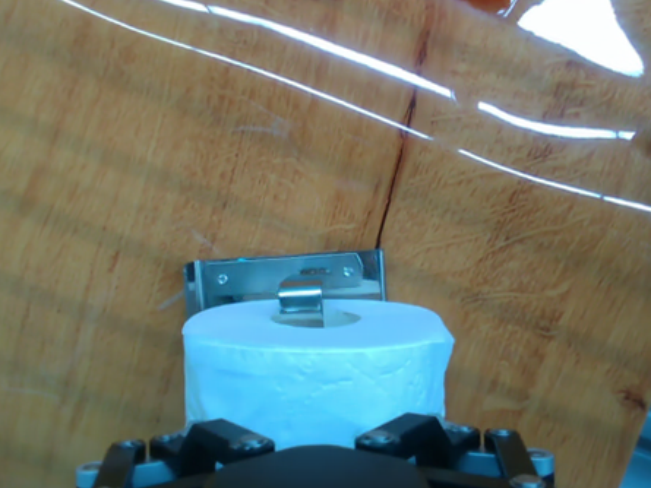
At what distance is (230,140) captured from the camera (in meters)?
0.34

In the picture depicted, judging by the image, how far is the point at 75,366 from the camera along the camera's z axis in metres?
0.34

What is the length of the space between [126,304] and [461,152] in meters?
0.19

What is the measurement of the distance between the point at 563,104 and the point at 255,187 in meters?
0.17

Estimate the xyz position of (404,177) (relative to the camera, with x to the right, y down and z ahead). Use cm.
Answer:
(4.1, -3.5, 34.5)

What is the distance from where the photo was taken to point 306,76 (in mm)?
341

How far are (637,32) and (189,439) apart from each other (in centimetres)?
31.3

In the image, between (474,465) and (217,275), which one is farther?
(217,275)

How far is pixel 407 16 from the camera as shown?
0.34 m

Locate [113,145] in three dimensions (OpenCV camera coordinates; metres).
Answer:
(-0.108, -0.050, 0.338)

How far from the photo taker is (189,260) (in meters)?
0.34

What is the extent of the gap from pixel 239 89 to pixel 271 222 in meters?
0.07

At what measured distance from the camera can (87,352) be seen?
341 mm

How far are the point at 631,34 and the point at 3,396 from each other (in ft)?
1.23

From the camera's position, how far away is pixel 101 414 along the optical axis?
343 mm

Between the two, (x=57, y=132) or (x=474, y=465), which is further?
(x=57, y=132)

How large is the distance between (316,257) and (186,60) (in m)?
0.12

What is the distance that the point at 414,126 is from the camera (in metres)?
0.34

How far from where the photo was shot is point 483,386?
35.1 cm

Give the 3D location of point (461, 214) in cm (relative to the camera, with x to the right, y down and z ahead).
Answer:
(7.2, -1.6, 34.7)
